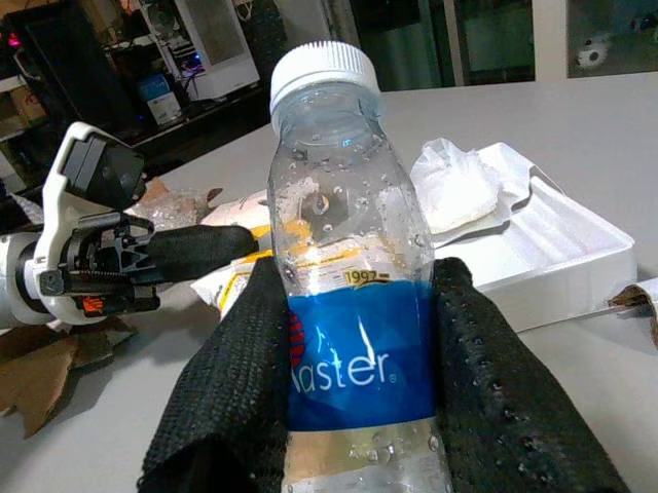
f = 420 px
Q: What's the range from the camera to pixel column 564, row 430? (Unit: cm)
A: Around 5.5 centimetres.
Q: how about the plastic bottle, is it farther than 10 centimetres from the camera
A: No
